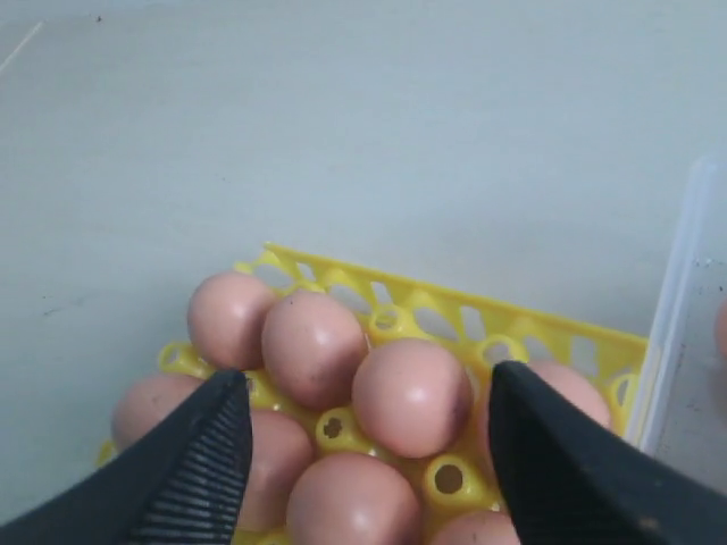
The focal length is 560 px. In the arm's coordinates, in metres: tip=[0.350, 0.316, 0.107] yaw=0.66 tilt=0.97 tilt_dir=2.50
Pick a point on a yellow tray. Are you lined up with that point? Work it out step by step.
Yellow tray: at (498, 340)
Going straight down, the gripper lands at: (455, 479)
Gap right in the picture ≈ 0.020 m
Gap up in the picture ≈ 0.049 m
Picture right, in the arm's axes = (cos(yaw), sin(yaw)) = (cos(0.66), sin(0.66)) = (0.790, 0.613)
Picture up, in the arm's axes = (-sin(yaw), cos(yaw)) = (-0.613, 0.790)
Move = gap right · picture right + gap up · picture up = 0.020 · (0.790, 0.613) + 0.049 · (-0.613, 0.790) = (-0.014, 0.051) m
New position = tip + move = (0.350, 0.316) + (-0.014, 0.051) = (0.336, 0.367) m
Length of the move = √((-0.014)² + 0.051²) = 0.053 m
Lined up (within 0.02 m)? 0.053 ≥ 0.02, so no
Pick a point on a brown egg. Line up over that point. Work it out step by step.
Brown egg: at (352, 500)
Going straight down, the gripper lands at: (455, 479)
Gap right in the picture ≈ -0.029 m
Gap up in the picture ≈ -0.008 m
Picture right, in the arm's axes = (cos(yaw), sin(yaw)) = (cos(0.66), sin(0.66)) = (0.790, 0.613)
Picture up, in the arm's axes = (-sin(yaw), cos(yaw)) = (-0.613, 0.790)
Move = gap right · picture right + gap up · picture up = -0.029 · (0.790, 0.613) + (-0.008) · (-0.613, 0.790) = (-0.018, -0.024) m
New position = tip + move = (0.350, 0.316) + (-0.018, -0.024) = (0.332, 0.292) m
Length of the move = √((-0.018)² + (-0.024)²) = 0.030 m
Lined up already (within 0.02 m)? 0.030 ≥ 0.02, so no
